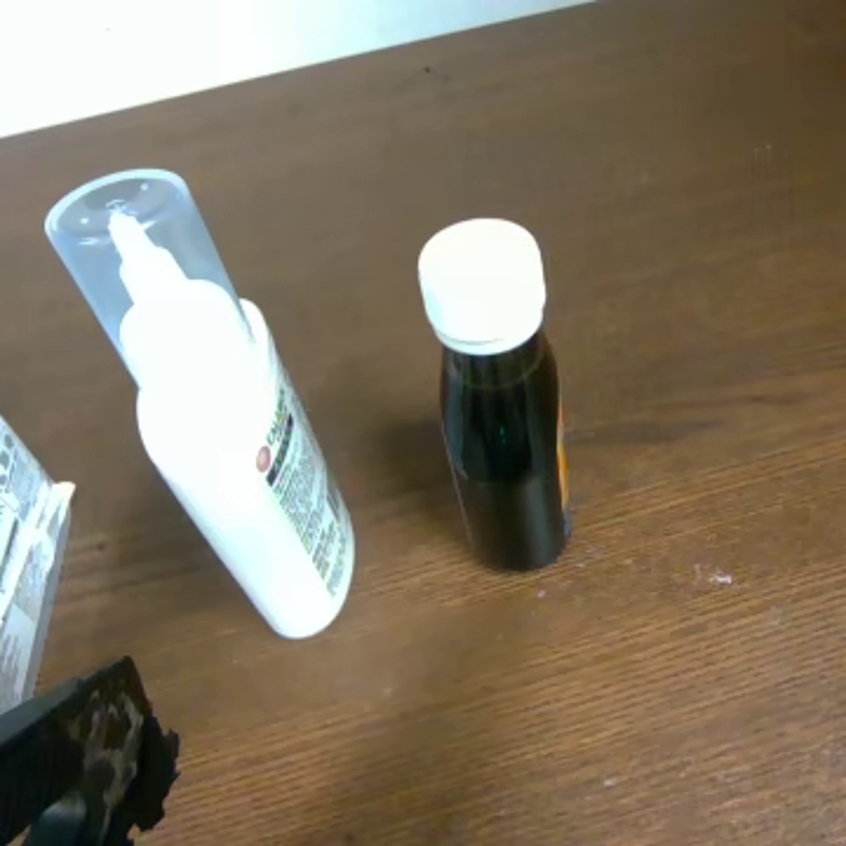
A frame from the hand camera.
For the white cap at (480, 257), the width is 0.029m.
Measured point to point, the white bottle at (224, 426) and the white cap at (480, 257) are 0.073m apart.
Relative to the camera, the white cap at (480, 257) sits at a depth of 0.184m.
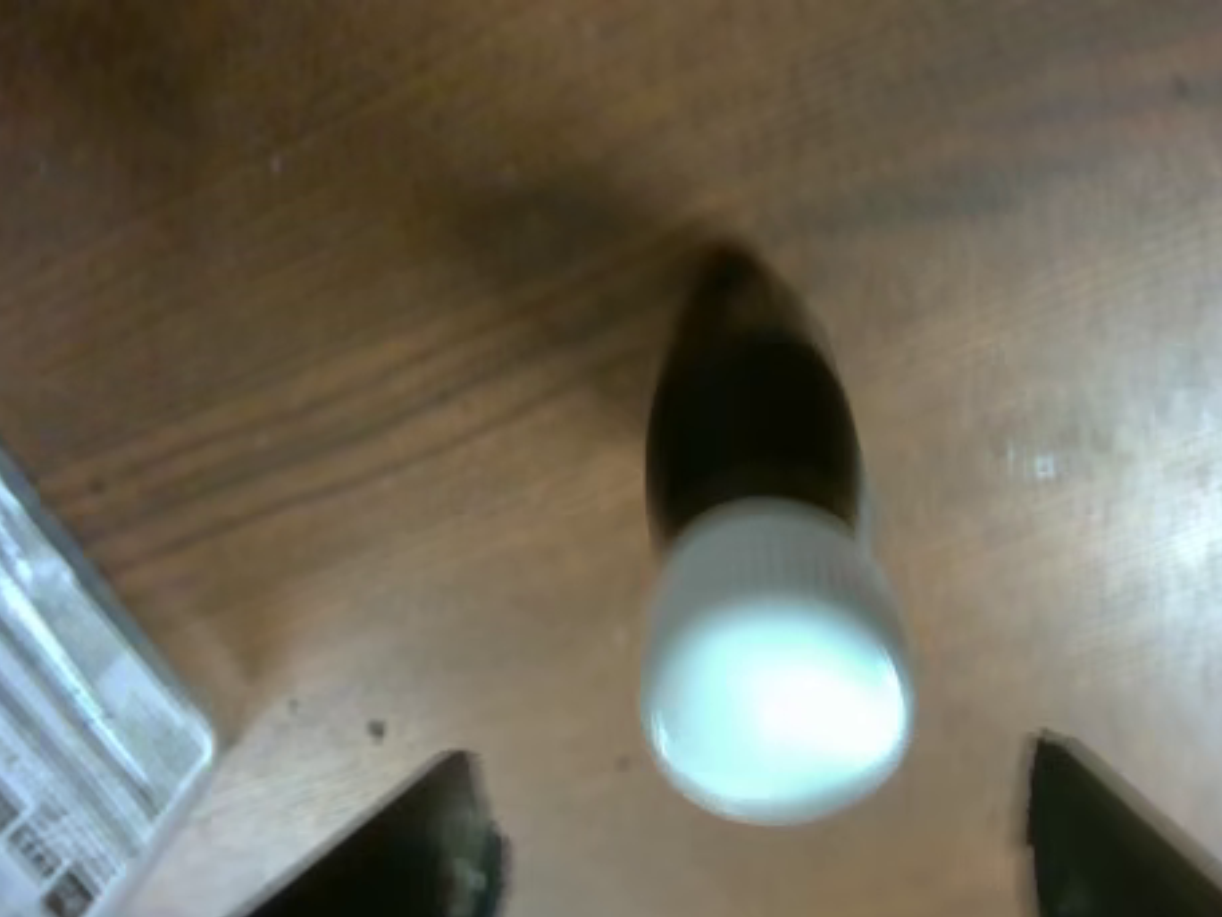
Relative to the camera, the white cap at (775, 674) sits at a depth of 0.089m.
